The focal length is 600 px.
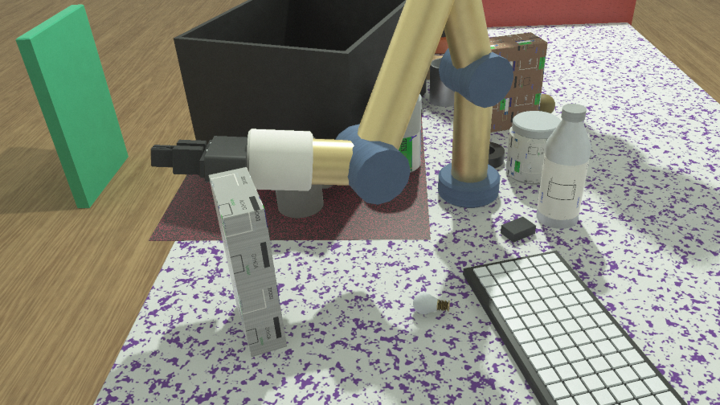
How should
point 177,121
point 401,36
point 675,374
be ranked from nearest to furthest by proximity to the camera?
point 675,374 < point 401,36 < point 177,121

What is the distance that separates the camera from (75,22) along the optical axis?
2111 millimetres

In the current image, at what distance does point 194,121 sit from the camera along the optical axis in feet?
3.347

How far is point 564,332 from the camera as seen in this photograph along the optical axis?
654 mm

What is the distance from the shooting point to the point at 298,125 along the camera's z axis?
0.942 meters

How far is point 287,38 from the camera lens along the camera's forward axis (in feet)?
4.153

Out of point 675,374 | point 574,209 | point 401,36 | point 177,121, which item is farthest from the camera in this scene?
point 177,121

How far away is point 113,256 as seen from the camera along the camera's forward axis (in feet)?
6.352

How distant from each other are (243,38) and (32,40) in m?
1.110

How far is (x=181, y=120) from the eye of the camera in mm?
2794

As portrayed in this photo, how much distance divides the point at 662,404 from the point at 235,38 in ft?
2.893

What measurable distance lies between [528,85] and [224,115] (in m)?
0.534

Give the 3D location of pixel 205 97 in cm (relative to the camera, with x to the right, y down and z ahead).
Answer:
(-25.5, -17.3, 98.3)

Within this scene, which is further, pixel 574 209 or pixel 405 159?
pixel 574 209

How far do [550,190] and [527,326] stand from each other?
23.0 centimetres

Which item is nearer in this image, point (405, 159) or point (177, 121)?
point (405, 159)

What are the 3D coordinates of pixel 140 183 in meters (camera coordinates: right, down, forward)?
(-0.856, -0.074, 2.323)

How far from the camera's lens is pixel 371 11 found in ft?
3.976

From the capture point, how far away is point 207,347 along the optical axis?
68.4 centimetres

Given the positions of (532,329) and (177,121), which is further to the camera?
(177,121)

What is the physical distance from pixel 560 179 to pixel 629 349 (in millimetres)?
252

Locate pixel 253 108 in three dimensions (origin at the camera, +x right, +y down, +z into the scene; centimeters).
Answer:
(-17.1, -15.2, 95.7)

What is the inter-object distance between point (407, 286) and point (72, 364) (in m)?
1.181
